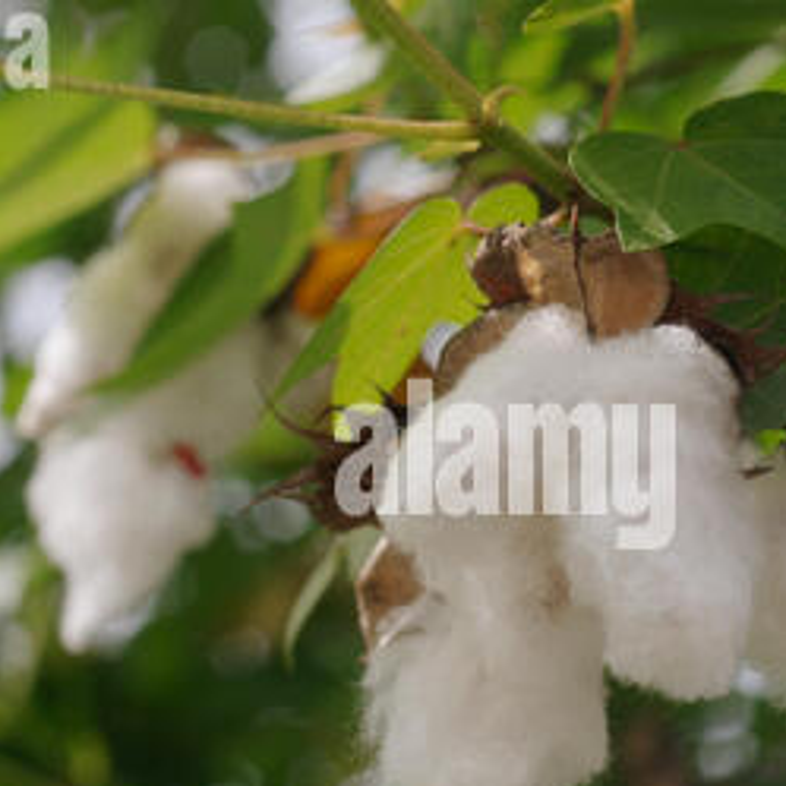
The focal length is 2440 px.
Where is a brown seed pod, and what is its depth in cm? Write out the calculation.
Location: (576, 276)
Endpoints: (478, 257), (670, 298)
Size in pixels = √((670 − 478)² + (298 − 257)²) = 196 px
Real size ≈ 2.3 cm
Depth = focal length × real size ÷ size in pixels = 2440 × 2.3 ÷ 196 = 28.6 cm
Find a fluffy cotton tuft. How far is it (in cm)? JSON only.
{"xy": [557, 591], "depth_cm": 28.2}
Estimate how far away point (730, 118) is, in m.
0.293
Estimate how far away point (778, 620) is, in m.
0.292
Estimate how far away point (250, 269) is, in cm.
37.7
